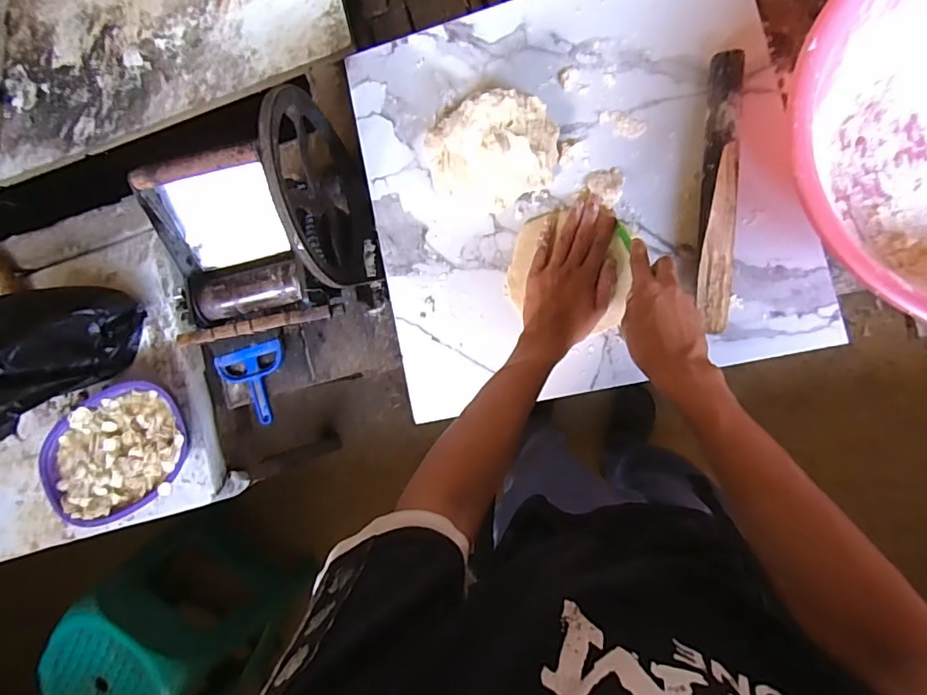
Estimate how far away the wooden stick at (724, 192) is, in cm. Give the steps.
Opposite edges: (727, 49), (711, 332)
Actual size ≈ 31.2 cm
Size in the image = sqrt((727 - 711)^2 + (332 - 49)^2) = 283 px
Focal length ≈ 510 px
Depth = focal length * actual size / size in the image = 510 * 31.2 / 283 = 56.2 cm
